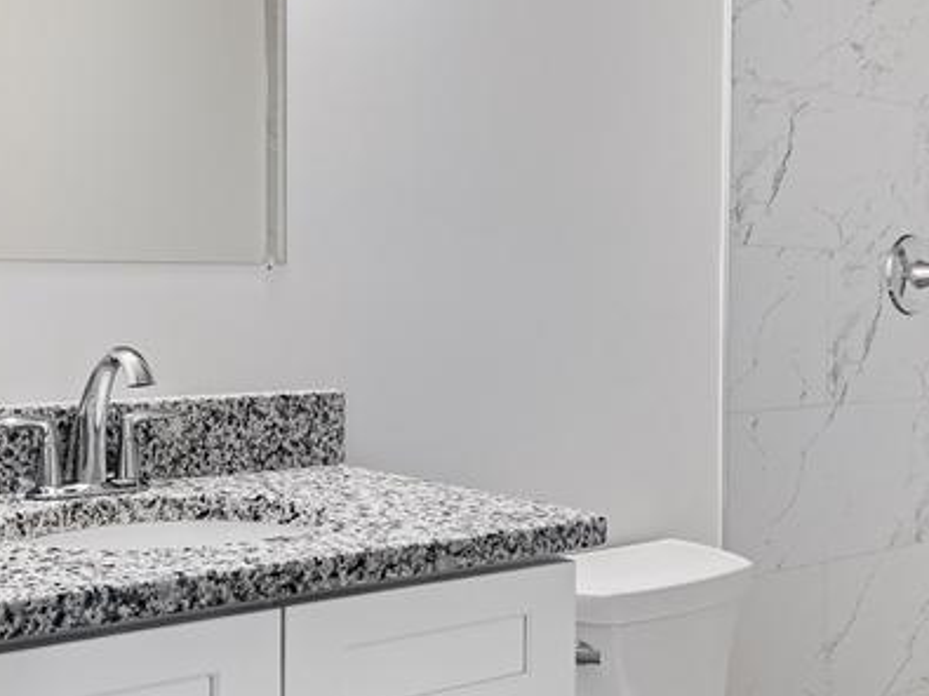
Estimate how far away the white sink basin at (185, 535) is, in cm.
150.8
